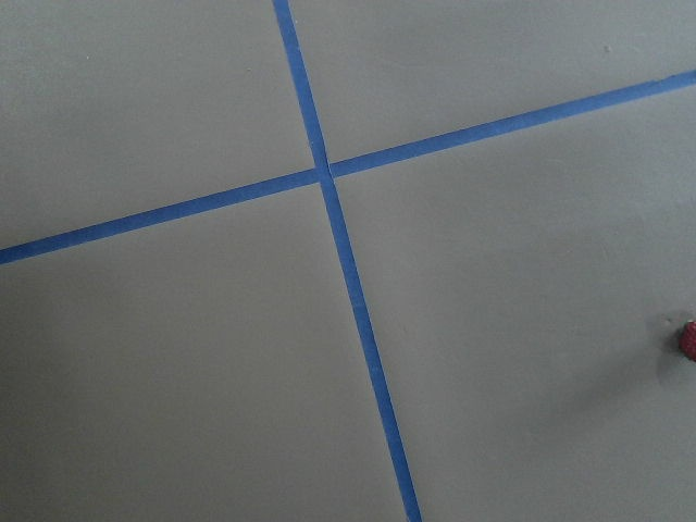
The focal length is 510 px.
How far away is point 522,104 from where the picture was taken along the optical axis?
34.0cm

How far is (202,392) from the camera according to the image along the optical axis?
1.142ft

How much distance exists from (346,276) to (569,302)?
15.4 centimetres

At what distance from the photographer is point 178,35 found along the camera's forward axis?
33.6cm

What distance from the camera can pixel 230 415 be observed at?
34.9 centimetres

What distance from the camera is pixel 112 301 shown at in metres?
0.34

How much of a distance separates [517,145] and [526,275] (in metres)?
0.09

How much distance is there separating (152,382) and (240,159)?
164 millimetres

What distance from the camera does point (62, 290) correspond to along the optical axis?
1.128 ft

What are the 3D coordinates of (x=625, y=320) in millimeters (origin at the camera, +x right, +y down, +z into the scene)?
(192, 39, 349)

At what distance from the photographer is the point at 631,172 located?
0.34 metres

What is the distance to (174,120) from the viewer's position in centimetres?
33.9

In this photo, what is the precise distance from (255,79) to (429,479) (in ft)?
0.98

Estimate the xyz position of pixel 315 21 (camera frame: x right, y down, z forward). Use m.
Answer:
(-0.022, -0.162, 0.337)

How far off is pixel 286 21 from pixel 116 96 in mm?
124

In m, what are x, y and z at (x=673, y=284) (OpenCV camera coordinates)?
(0.224, 0.014, 0.348)

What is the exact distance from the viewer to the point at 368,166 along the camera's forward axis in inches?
13.49

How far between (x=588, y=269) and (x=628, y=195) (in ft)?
0.19
